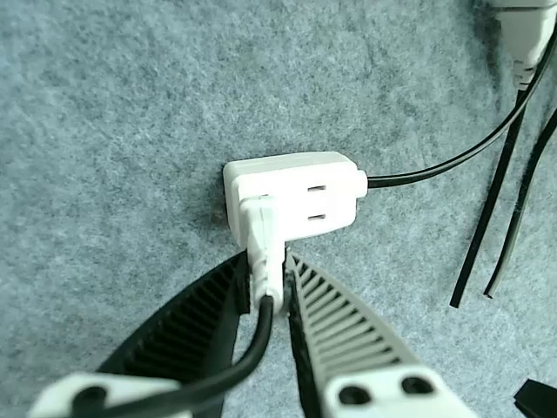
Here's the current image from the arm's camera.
The depth of the grey worktop located at <105, 131> is thirteen centimetres.
The spot at <487, 271> lies at a distance from the white outlet located at <305, 186> of about seventeen centimetres.
From the viewpoint of this photo, the white outlet located at <305, 186> is fourteen centimetres away.
Measured from the camera, the spot at <378, 280> is twenty-one centimetres away.
In the depth comparison of the spot at <265, 80> and the spot at <487, 271>, the closer one is the spot at <265, 80>.
The camera is separated from the spot at <354, 112> by seventeen centimetres.
The actual distance between the grey worktop located at <105, 131> and the spot at <247, 21> is close to six centimetres.
